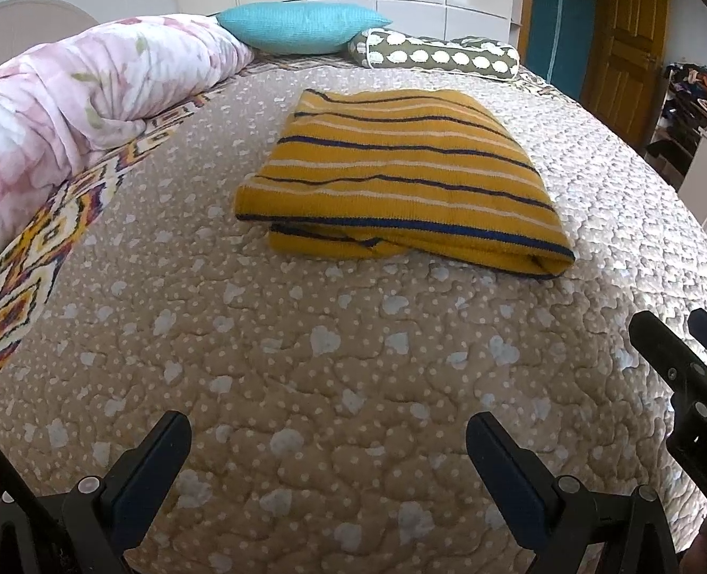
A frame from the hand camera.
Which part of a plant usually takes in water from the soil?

The roots

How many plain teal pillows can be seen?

One

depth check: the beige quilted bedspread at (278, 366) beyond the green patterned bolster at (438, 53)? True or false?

false

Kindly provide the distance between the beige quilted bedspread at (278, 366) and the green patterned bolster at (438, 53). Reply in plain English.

Best guess: 794mm.

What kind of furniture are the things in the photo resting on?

They are resting on a bed.

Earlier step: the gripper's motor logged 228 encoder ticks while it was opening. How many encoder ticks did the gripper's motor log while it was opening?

It logged 228 encoder ticks.

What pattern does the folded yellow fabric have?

Dark blue and pale stripes

